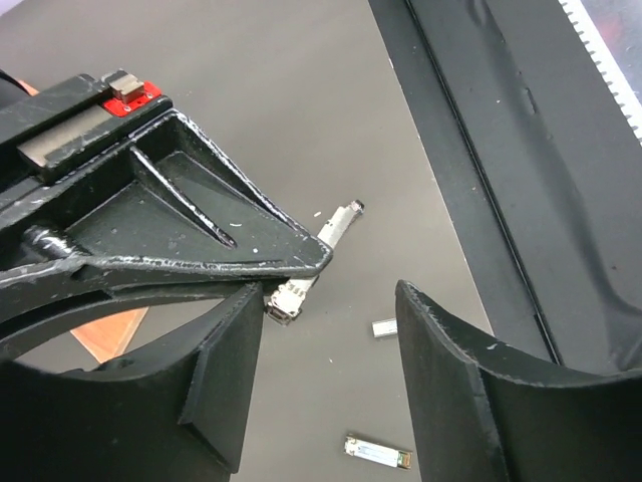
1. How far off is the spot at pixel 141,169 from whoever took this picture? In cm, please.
13.8
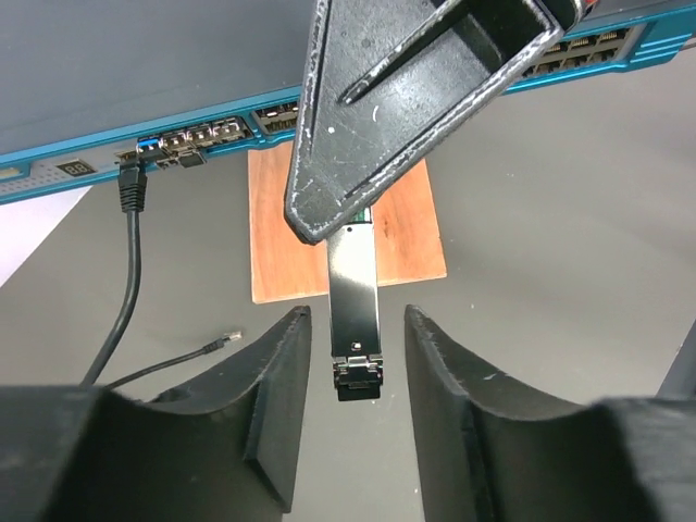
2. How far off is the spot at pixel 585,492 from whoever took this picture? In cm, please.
3.6
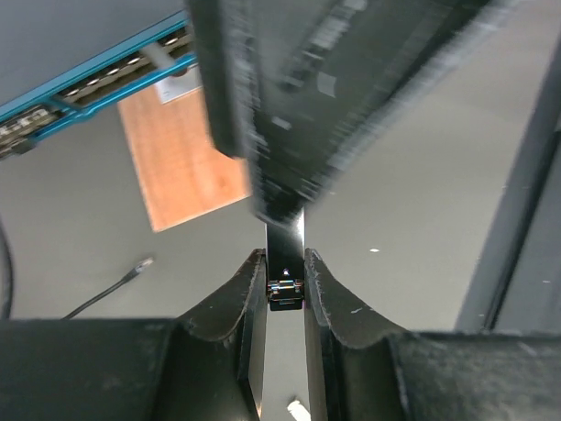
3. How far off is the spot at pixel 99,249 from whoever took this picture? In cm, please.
51.1
